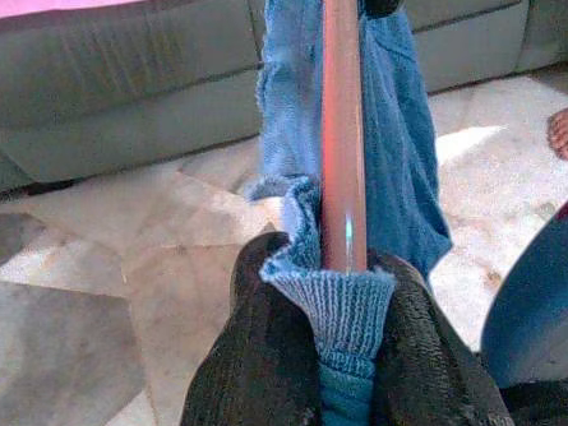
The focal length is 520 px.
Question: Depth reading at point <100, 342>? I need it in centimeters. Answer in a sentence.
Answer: The z-distance from the camera to point <100, 342> is 90.4 cm.

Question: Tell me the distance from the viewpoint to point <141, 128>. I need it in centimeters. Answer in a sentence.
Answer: The depth of point <141, 128> is 104.2 cm.

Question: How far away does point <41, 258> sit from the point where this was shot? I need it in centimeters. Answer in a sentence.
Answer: Relative to the camera, point <41, 258> sits at a depth of 104.9 cm.

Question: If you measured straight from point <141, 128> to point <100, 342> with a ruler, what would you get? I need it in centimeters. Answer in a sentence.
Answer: The direct distance between point <141, 128> and point <100, 342> works out to 42.8 cm.

